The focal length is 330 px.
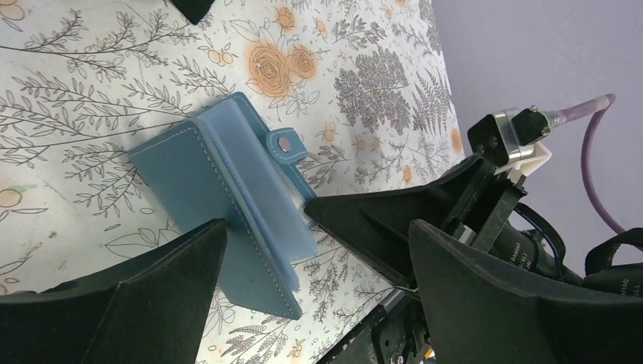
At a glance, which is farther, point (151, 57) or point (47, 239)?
point (151, 57)

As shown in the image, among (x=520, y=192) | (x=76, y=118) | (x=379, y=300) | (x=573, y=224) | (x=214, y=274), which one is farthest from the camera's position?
(x=573, y=224)

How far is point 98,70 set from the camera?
17.3 centimetres

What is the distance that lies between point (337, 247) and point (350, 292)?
0.148 ft

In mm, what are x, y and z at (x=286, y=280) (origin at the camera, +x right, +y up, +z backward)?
(-18, -47, -161)

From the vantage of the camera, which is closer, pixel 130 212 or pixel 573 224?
pixel 130 212

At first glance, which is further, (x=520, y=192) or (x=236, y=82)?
(x=236, y=82)

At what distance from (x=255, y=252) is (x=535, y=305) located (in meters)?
0.120

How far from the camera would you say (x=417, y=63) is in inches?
17.76

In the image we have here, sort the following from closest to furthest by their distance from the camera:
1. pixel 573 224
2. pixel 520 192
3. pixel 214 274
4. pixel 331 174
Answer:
1. pixel 214 274
2. pixel 520 192
3. pixel 331 174
4. pixel 573 224

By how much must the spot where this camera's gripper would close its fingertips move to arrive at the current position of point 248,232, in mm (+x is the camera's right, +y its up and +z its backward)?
(-33, -3, -2)

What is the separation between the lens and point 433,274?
118 mm

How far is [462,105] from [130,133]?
0.534 metres

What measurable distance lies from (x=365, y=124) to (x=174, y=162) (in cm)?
23.0

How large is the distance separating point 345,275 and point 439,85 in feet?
1.139

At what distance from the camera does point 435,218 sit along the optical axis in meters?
0.212

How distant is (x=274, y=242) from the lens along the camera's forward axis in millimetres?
160

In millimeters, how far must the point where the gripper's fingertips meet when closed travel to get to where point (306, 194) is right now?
73

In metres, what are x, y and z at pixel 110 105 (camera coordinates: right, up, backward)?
(-0.116, 0.043, -0.176)

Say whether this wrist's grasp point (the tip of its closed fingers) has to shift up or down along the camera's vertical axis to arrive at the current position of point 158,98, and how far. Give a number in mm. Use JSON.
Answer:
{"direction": "up", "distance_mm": 71}

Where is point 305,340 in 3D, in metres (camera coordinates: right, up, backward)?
(-0.013, -0.122, -0.255)

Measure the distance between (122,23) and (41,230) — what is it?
4.71 inches

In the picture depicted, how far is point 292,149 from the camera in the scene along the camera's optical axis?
20.6 centimetres

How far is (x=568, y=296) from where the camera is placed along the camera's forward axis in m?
0.064

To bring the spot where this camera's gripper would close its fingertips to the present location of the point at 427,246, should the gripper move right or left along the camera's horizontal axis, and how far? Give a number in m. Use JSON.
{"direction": "right", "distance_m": 0.042}

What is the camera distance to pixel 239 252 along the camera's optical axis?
0.162 meters

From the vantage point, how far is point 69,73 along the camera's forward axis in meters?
0.164
